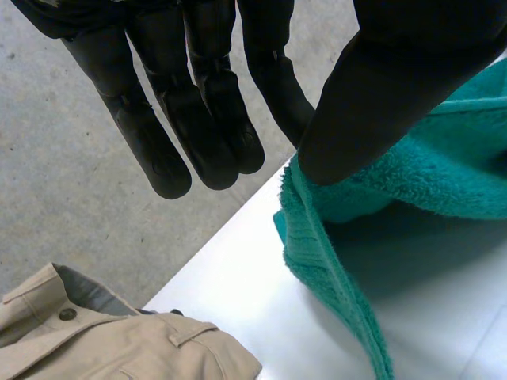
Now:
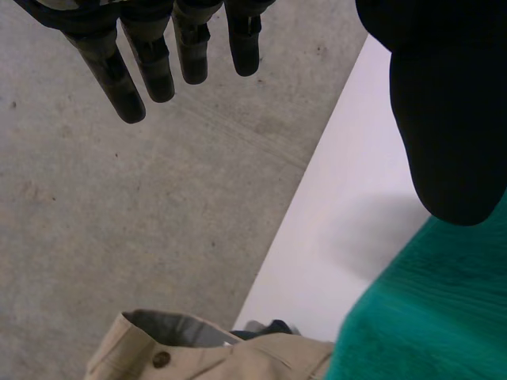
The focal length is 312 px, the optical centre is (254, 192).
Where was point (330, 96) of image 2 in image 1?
[281, 156]
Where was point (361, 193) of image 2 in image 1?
[274, 235]
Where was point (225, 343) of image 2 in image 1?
[128, 315]
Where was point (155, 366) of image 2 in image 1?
[60, 318]
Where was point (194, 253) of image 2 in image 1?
[122, 242]
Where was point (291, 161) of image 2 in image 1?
[233, 195]
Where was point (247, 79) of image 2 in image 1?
hidden
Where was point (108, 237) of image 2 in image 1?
[49, 201]
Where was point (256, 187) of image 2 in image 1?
[197, 205]
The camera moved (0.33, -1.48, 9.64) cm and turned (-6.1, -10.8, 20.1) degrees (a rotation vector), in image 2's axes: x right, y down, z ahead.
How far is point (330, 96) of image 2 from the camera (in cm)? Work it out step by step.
Match in image 1: (281, 156)
Lens distortion: small
Without the rotation = (281, 156) rotated by (6.1, 10.8, -20.1) degrees = (321, 103)
Shift in x = 321 - 330 = -9 px, too small to triangulate
Depth by eye ≈ 60.6 cm
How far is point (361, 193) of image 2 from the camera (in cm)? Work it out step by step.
Match in image 1: (274, 235)
Lens distortion: small
Without the rotation = (274, 235) rotated by (6.1, 10.8, -20.1) degrees = (341, 183)
Shift in x = 341 - 361 = -20 px
Pixels from centre = 341 - 254 = 87 px
Depth = (focal length · move right - pixels from centre · move ahead) / shift = (312 · 0.33 - 87 · 9.64) / (-20) = (102.96 - 838.68) / (-20) = -735.72 / (-20) = 36.8 cm
